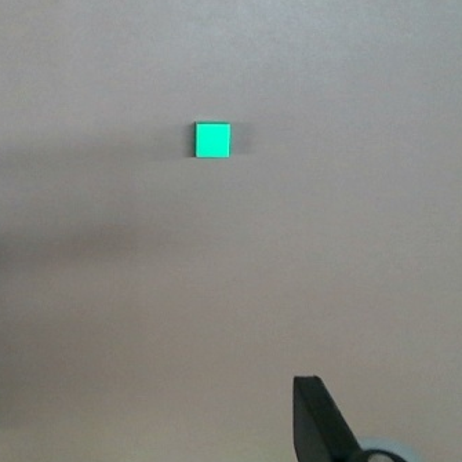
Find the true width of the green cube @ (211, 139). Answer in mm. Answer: 37 mm
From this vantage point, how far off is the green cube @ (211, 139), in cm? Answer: 56.0 cm
